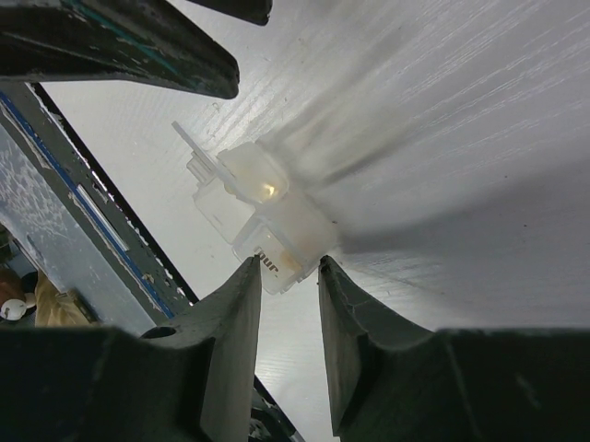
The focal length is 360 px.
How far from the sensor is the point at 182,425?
0.168ft

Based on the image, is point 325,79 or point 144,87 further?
point 144,87

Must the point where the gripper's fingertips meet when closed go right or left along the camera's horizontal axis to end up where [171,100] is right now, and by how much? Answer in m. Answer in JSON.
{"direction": "left", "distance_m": 0.055}

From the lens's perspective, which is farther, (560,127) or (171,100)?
(171,100)

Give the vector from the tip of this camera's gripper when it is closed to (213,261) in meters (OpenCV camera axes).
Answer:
(-0.049, 0.008, 0.077)

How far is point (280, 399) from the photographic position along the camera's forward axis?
28.0cm

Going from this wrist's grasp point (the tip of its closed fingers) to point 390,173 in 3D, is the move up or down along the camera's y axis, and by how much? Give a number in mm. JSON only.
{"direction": "up", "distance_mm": 32}

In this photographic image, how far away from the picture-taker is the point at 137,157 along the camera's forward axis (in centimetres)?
21.7

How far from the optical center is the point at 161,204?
231 mm

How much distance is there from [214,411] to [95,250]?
36.3cm

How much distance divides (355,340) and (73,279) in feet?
1.899

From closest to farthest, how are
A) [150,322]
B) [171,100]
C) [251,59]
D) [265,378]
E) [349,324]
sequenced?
[349,324]
[251,59]
[171,100]
[265,378]
[150,322]

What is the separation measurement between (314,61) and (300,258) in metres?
0.068

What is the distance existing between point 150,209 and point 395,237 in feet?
0.588

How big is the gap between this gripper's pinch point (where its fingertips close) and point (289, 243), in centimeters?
1.7

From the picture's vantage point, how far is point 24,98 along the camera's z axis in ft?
0.913

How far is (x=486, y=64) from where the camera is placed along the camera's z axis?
0.275 feet

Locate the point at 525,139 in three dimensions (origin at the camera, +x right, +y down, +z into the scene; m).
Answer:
(0.056, -0.020, 0.087)

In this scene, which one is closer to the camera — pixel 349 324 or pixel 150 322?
pixel 349 324

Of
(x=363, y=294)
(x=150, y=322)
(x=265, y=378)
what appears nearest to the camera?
(x=363, y=294)

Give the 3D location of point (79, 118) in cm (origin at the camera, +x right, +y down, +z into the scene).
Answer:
(-14.6, -7.0, 24.1)

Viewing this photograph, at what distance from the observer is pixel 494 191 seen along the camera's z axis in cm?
9.8

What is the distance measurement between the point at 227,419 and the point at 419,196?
0.270 ft

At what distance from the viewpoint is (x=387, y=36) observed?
94 millimetres

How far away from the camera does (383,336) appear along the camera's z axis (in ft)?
0.231

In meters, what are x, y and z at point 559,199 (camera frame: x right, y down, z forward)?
(0.066, -0.006, 0.089)

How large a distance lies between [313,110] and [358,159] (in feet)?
0.073
